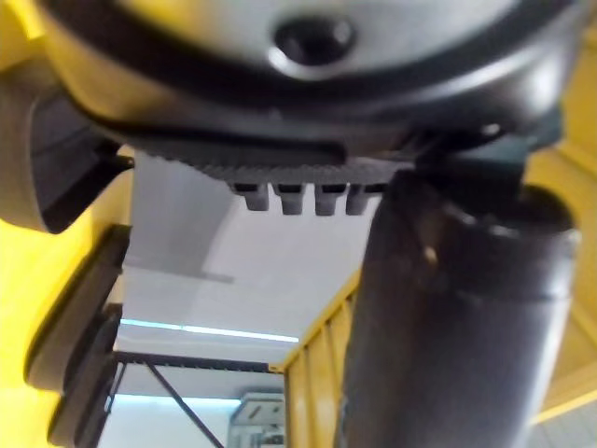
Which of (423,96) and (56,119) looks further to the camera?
(56,119)

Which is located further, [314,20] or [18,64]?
[18,64]

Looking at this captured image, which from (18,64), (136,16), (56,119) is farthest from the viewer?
(56,119)

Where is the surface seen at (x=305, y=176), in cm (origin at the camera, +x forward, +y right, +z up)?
(6.9, -0.1, 1.5)

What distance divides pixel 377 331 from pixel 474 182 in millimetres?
35

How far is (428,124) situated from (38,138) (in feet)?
0.911

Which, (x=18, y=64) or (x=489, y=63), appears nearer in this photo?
(x=489, y=63)

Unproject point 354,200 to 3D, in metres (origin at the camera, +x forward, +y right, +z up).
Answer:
(0.109, 0.018, 0.015)

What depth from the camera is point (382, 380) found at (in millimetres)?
61

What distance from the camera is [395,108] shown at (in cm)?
4.4

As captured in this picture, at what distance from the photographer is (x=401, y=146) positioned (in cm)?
5.1

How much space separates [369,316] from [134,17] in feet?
0.218

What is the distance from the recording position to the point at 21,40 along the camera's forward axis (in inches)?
6.26

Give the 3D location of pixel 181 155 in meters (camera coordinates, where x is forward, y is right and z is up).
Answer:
(0.057, -0.026, 0.017)

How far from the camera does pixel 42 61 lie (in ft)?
0.565

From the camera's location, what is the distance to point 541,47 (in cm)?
4.2

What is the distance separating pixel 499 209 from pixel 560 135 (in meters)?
0.025

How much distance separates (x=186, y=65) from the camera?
43 mm

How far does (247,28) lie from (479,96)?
0.122ft

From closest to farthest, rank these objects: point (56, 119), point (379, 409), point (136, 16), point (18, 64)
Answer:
point (136, 16), point (379, 409), point (18, 64), point (56, 119)

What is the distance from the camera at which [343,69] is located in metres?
0.044

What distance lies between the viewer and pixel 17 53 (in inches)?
6.27
